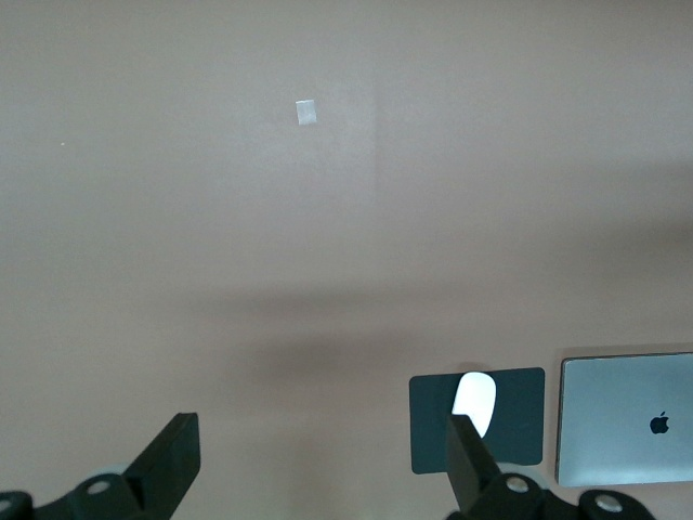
**Less than 30 centimetres between the lens and the white mouse @ (474, 399)?**
no

**Estimate depth: the shut grey laptop @ (627, 417). [centimeters] Roughly is fine. Say it as you would aloud.**
sixty-five centimetres

**What is the distance between the white mouse @ (474, 399) and the shut grey laptop @ (627, 417), measured point to point, in centimeters? Roughly is fine. Say it as you would aloud.**
twenty-five centimetres

**90 centimetres: is pixel (302, 262) farther than that from the camera?**
no

**Distance from pixel (127, 411) to pixel (609, 447), in centimeters? Roughly is fine. Say it as you would aloud.**
seventy-four centimetres

**How far does the camera sit from pixel (127, 411), in centimeters? Roughly is fine. Say it as you would aloud.**
sixty-two centimetres

**How far would I have to move to get from pixel (356, 234) to pixel (559, 156) in a straight line, in centimeters? Roughly is fine. Say it as you would aloud.**
thirty centimetres

